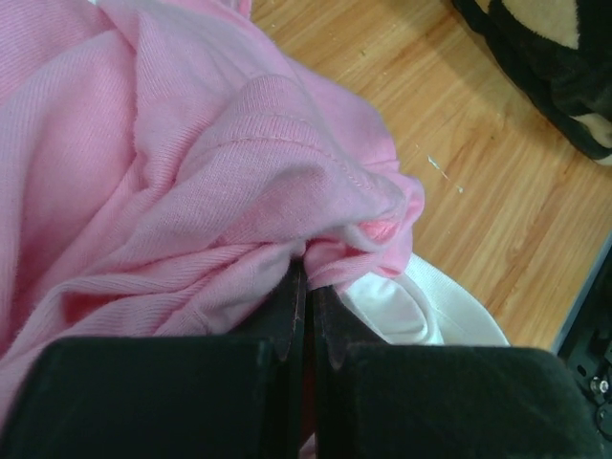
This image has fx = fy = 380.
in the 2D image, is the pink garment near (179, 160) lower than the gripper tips No.
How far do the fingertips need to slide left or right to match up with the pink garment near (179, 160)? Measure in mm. 38 millimeters left or so.
